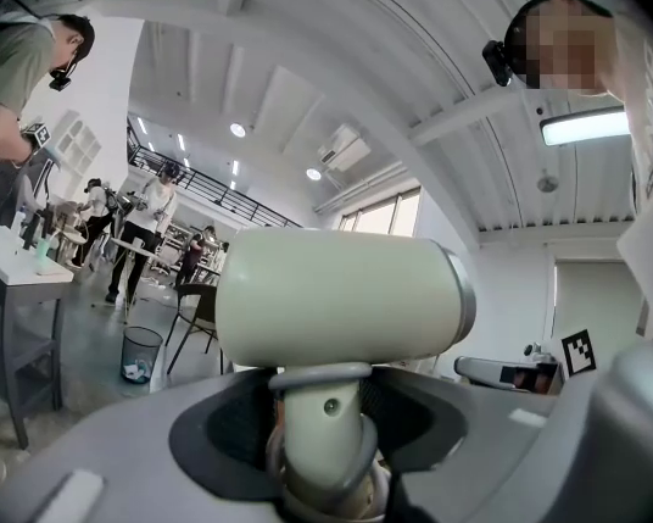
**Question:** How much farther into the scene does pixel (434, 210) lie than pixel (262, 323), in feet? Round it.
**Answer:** 11

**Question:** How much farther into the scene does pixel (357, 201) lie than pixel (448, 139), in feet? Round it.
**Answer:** 14

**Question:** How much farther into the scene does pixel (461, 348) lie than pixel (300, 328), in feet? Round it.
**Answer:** 6

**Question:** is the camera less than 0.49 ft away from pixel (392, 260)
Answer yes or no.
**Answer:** Yes.

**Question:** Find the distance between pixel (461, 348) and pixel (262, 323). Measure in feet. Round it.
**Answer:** 10

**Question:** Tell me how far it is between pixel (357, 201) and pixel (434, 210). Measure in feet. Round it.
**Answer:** 9

